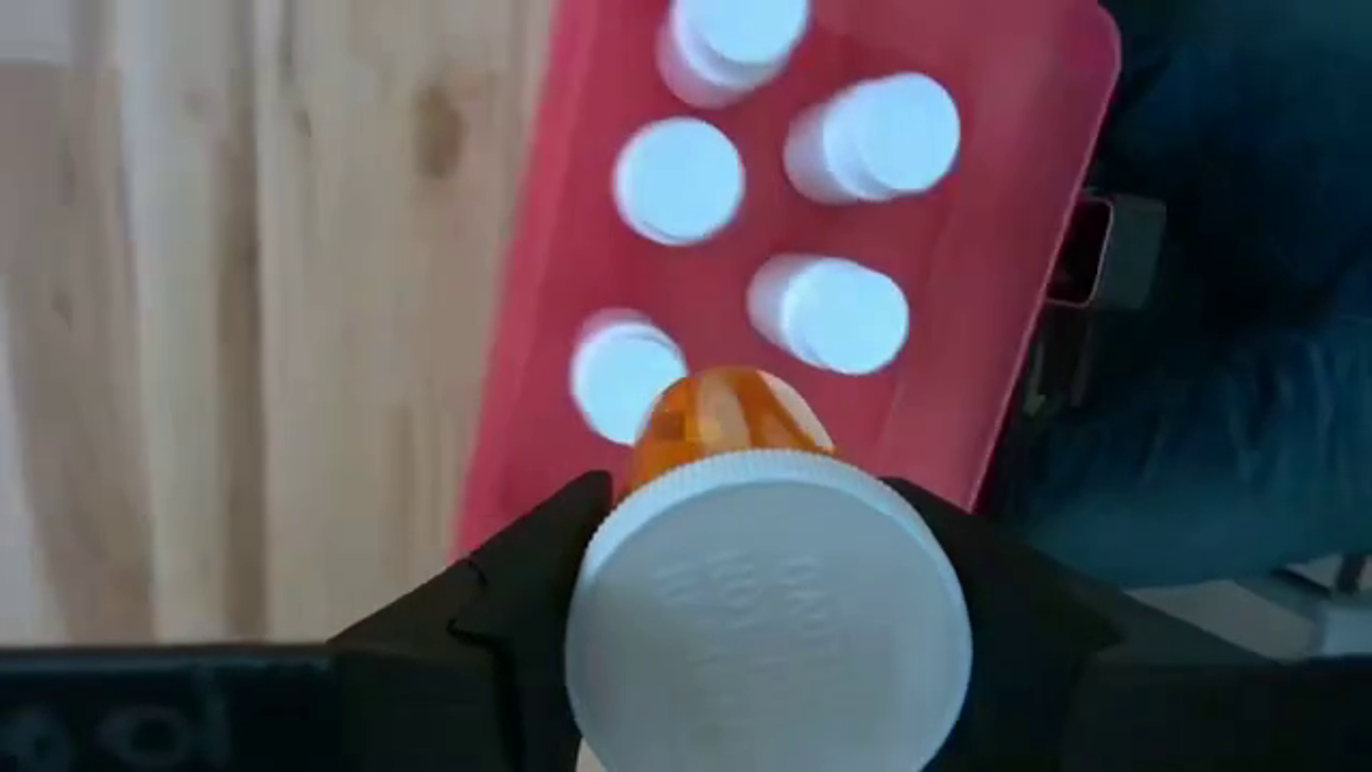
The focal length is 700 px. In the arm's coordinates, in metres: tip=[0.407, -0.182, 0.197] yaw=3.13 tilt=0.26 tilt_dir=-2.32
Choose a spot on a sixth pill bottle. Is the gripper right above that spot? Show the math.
Sixth pill bottle: pixel (749, 622)
Spot straight below the gripper: (754, 512)
Offset right in the image ≈ -0.011 m
Offset up in the image ≈ 0.003 m
Image right, in the arm's axes = (cos(yaw), sin(yaw)) = (cos(3.13), sin(3.13)) = (-1.000, 0.012)
Image up, in the arm's axes = (-sin(yaw), cos(yaw)) = (-0.012, -1.000)
Move = offset right · image right + offset up · image up = -0.011 · (-1.000, 0.012) + 0.003 · (-0.012, -1.000) = (0.011, -0.003) m
New position = tip + move = (0.407, -0.182) + (0.011, -0.003) = (0.418, -0.185) m
Length of the move = √(0.011² + (-0.003)²) = 0.011 m
Lined up (within 0.02 m)? 0.011 < 0.02, so yes
